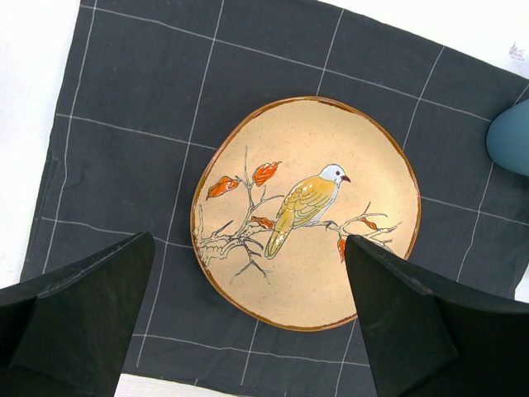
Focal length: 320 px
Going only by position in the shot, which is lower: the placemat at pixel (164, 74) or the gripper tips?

the gripper tips

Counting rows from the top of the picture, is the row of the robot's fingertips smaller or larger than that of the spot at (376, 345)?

smaller

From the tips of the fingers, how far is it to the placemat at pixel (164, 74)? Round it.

0.19 metres

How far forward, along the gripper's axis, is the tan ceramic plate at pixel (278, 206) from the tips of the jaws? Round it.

0.10 metres

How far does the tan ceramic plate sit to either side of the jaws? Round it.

0.02 metres right

